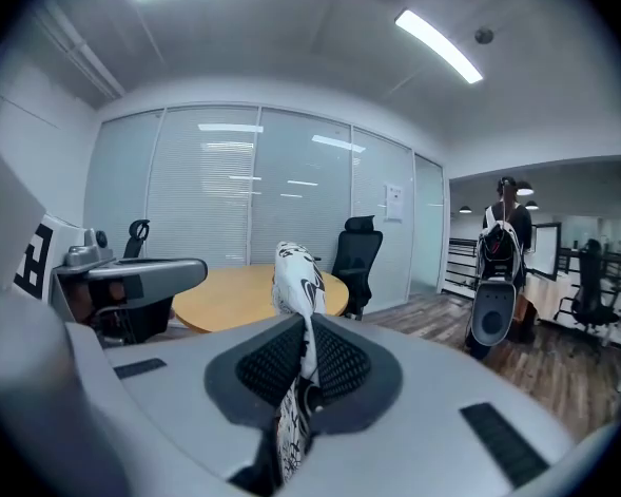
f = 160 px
Tell me if the point at (222, 191) is beyond 0.9 m from the camera.
yes

the depth at the point at (344, 109)?
Approximately 1.54 m.

Where along the depth axis is the point at (453, 254), counting from the camera?
Somewhere near 2.39 m.

Measured from the camera, is the point at (218, 128) farther than the point at (426, 303)?
no

From the camera, how far is the point at (191, 146)?
It's 1.16 m away.

distance from camera to the point at (237, 243)?
It's 1.42 m away.

